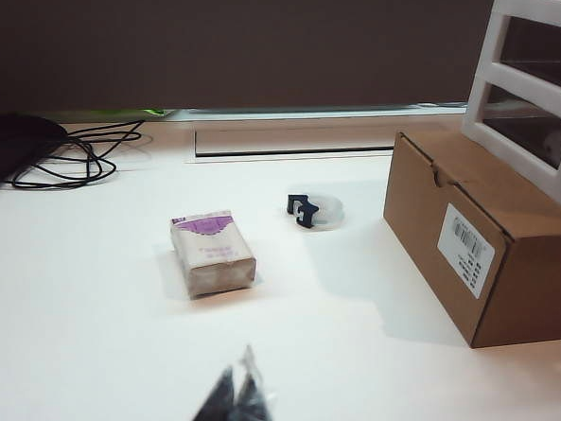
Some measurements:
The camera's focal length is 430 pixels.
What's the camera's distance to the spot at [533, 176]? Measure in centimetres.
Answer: 30.4 cm
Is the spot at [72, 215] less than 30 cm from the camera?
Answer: no
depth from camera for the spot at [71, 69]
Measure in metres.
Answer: 0.603 m
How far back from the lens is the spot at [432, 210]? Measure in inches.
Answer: 13.1 in
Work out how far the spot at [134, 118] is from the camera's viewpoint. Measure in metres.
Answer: 0.668 m
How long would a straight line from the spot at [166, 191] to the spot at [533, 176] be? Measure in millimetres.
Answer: 350 mm
